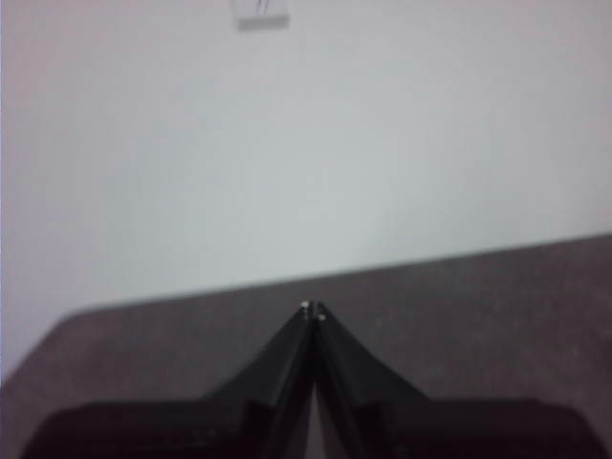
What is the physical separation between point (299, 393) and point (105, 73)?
71.2 centimetres

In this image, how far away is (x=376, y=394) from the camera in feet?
0.261

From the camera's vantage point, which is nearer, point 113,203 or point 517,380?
point 517,380

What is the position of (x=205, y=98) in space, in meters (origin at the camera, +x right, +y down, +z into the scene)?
(-0.176, -0.216, 0.711)

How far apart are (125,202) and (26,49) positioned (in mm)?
265

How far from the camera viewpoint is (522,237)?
0.898 meters

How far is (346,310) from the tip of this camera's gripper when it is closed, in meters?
0.570

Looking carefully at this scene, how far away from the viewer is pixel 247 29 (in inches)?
27.24

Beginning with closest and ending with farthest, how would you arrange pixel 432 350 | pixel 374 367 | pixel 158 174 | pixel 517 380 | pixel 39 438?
pixel 39 438
pixel 374 367
pixel 517 380
pixel 432 350
pixel 158 174

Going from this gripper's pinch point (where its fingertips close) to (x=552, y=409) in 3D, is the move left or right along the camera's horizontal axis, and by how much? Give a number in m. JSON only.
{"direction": "right", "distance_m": 0.031}

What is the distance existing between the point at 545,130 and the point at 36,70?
2.891 feet

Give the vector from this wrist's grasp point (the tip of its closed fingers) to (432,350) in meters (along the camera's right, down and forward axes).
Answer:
(0.155, 0.129, 0.433)

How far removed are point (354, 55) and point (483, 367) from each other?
522 mm

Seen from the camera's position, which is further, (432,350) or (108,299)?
(108,299)

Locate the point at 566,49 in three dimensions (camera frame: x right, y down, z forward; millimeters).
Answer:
(461, -330, 792)

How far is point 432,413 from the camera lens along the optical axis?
56 millimetres

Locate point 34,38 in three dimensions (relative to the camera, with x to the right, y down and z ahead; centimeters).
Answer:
(-41.5, -28.6, 64.7)

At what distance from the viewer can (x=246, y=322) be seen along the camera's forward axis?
680mm

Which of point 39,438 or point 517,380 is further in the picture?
point 517,380

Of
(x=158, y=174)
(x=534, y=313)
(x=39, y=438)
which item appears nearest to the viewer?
(x=39, y=438)

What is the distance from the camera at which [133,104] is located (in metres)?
0.695

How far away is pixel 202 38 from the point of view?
2.247ft

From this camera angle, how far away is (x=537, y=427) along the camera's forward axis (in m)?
0.054

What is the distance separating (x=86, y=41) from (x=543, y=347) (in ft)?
2.546

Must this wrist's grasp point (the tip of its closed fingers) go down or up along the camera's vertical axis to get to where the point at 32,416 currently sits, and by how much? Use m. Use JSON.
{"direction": "down", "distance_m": 0.188}

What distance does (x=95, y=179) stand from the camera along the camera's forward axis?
71.7 centimetres

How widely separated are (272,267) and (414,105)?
0.392 m
